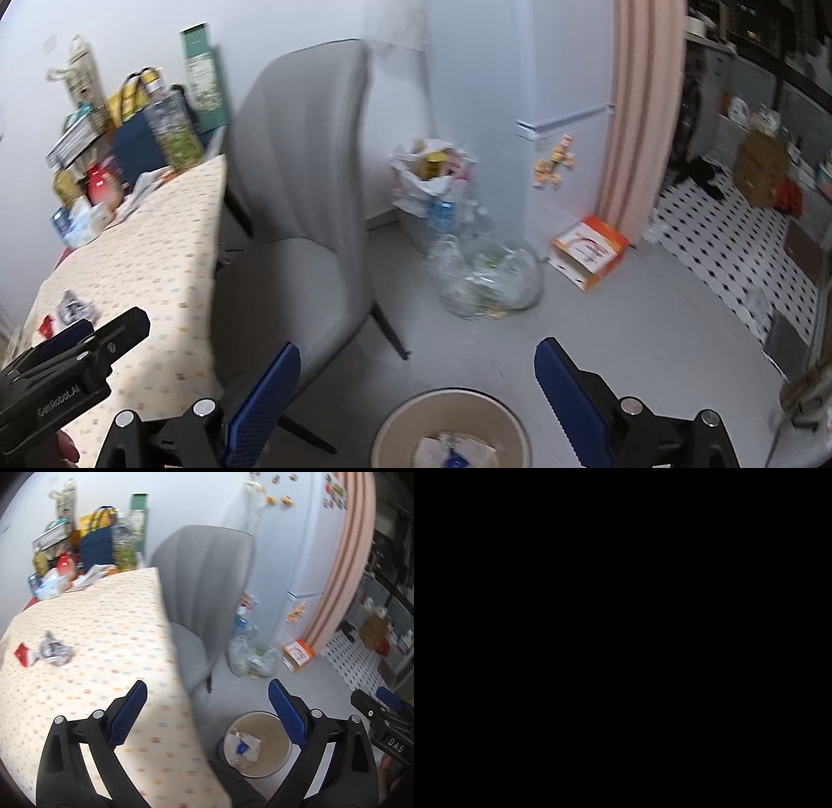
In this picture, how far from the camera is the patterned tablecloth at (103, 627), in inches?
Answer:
About 10.8 in
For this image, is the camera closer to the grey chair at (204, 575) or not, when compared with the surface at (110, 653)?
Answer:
No
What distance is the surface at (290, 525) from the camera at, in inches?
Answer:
About 24.2 in
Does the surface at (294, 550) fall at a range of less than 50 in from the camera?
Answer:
Yes
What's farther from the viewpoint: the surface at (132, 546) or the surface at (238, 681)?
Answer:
The surface at (238, 681)
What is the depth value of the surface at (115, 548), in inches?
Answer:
About 17.1 in
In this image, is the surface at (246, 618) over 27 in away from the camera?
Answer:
Yes
